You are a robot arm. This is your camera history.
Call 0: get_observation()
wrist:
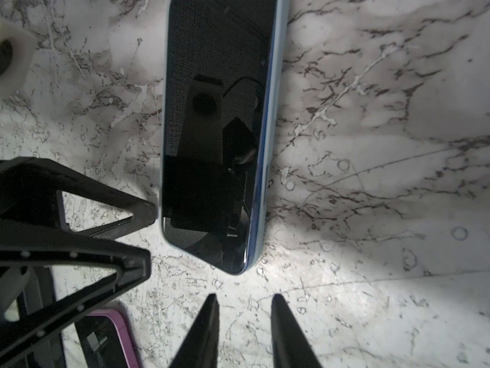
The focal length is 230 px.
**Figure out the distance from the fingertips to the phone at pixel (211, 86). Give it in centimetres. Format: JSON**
{"value_cm": 10.6}

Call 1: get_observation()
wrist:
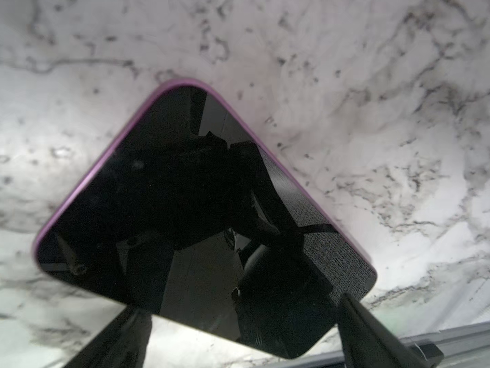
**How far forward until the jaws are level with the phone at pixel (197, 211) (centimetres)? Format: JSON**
{"value_cm": 0.7}

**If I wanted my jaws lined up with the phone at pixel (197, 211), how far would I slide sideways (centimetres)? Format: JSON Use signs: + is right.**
{"right_cm": -1.6}

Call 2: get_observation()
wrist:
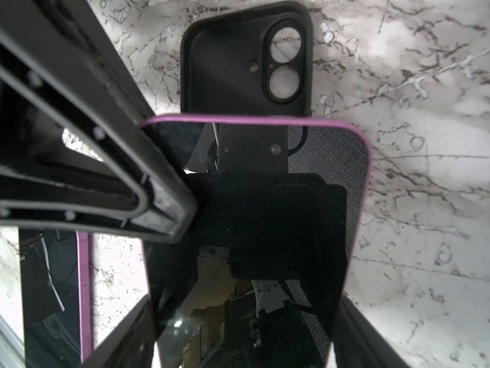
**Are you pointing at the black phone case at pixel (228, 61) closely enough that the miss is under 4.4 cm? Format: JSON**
{"value": false}

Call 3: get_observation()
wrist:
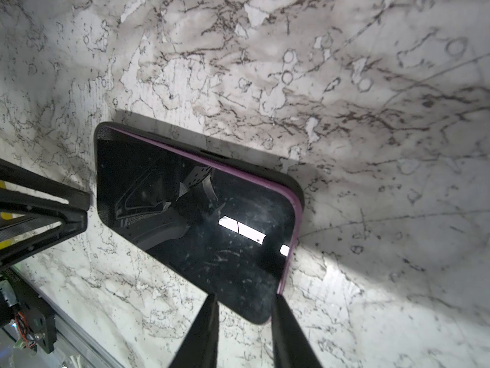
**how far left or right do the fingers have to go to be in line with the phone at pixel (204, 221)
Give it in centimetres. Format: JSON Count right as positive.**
{"right_cm": -2.1}

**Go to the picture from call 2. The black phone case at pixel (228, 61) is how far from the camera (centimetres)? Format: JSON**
{"value_cm": 13.1}

